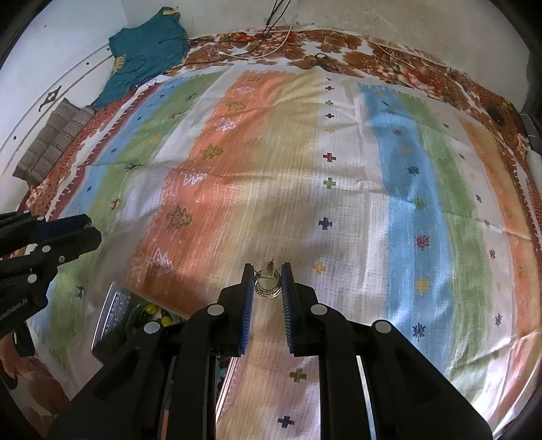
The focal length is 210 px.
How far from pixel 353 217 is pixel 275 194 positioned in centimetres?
10.4

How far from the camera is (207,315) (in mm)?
73

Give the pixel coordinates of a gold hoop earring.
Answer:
(267,285)

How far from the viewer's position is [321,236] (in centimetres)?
24.0

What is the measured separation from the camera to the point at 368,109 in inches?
14.21

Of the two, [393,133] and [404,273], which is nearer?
[404,273]

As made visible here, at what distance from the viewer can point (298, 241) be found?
24.0cm

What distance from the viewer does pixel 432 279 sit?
0.200 meters

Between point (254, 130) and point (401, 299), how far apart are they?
0.339 meters

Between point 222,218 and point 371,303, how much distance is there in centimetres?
20.7

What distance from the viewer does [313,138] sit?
31.6 cm

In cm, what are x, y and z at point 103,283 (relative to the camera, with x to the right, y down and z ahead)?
(-23.7, 8.7, 21.3)

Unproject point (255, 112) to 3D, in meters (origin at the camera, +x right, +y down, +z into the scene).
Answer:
(-0.030, -0.211, 0.365)

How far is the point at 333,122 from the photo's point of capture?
1.103ft

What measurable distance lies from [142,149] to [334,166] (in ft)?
1.181

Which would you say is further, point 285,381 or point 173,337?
point 285,381

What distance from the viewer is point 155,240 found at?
249 millimetres

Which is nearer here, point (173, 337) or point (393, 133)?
point (173, 337)
